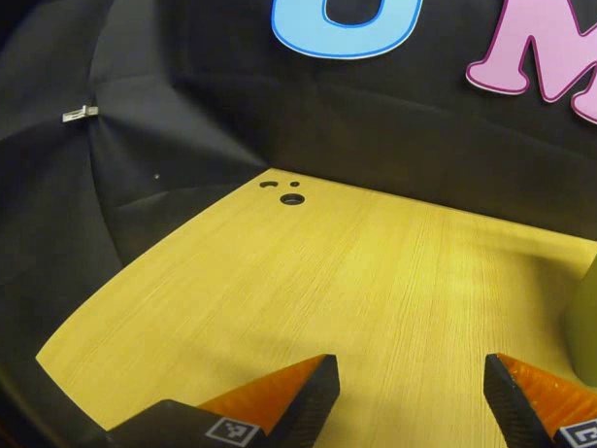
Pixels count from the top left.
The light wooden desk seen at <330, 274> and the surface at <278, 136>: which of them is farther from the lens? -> The surface at <278, 136>.
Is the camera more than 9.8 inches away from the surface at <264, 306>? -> Yes.
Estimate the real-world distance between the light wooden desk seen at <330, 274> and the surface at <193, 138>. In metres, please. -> 0.529 metres.
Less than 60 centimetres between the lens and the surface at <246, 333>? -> Yes.
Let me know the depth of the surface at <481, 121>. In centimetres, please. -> 47.8 centimetres.
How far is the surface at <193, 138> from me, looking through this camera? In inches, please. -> 29.0 inches.
